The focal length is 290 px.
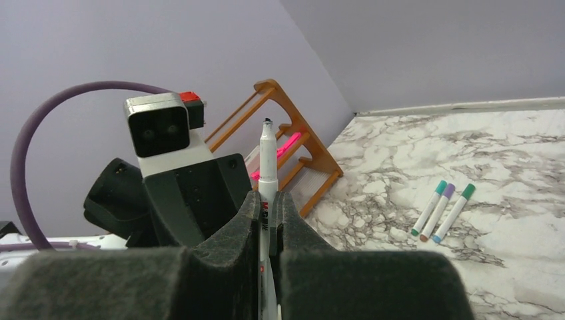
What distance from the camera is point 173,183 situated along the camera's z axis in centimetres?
20.0

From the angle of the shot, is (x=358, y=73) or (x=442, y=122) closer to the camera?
(x=442, y=122)

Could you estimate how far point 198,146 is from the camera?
232mm

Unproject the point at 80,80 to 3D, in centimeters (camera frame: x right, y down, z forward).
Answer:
(-44.3, -17.7, 61.9)

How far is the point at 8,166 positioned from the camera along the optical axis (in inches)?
22.56

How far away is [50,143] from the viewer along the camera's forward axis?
1.980 feet

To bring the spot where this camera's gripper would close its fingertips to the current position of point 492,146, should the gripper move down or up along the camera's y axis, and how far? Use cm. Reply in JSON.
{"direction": "up", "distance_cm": 4.8}

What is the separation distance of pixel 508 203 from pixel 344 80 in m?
0.59

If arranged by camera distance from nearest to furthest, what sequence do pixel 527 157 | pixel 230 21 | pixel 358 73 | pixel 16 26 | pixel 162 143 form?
pixel 162 143, pixel 527 157, pixel 16 26, pixel 230 21, pixel 358 73

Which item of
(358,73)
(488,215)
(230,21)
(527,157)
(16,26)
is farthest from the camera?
(358,73)

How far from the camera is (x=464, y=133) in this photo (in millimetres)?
602

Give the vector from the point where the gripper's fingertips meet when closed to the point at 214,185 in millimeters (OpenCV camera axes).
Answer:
(-45, -1, 65)

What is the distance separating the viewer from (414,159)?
0.64 meters

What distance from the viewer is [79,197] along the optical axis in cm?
63.8

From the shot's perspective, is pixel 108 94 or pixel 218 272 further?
pixel 108 94

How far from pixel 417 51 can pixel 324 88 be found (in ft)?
1.07

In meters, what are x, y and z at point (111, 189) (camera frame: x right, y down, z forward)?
(-0.156, 0.024, 0.258)

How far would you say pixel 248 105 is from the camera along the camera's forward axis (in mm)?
778

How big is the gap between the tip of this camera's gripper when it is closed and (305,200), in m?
0.62

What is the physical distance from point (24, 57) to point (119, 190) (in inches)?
21.14

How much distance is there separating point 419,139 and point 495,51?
8.72 inches

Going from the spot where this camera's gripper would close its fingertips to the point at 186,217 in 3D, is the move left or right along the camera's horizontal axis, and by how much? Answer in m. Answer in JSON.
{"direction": "left", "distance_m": 0.057}

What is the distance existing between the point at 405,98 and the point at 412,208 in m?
0.38

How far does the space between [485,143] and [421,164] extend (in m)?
0.12

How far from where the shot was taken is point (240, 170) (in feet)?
0.72

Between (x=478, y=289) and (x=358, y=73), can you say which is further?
(x=358, y=73)

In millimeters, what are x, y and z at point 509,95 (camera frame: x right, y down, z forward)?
(468, -138, 595)
